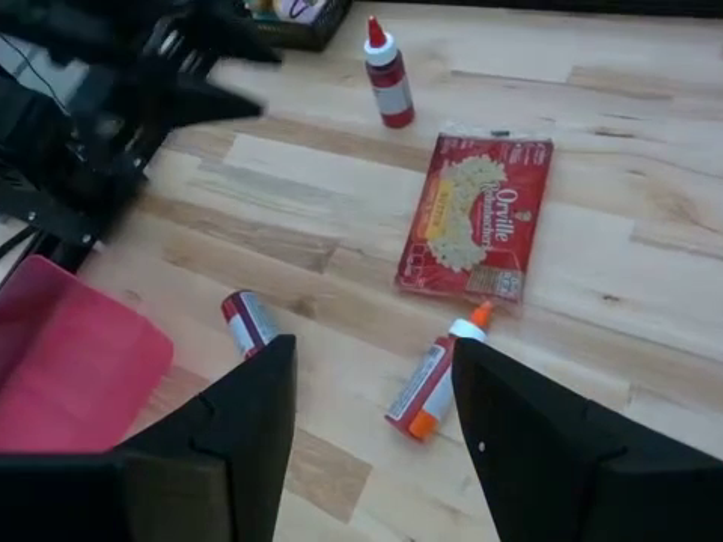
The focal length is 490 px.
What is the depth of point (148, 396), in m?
0.463
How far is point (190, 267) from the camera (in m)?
0.517
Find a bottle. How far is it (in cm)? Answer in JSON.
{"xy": [422, 405], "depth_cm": 35.1}
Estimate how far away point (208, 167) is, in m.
0.573
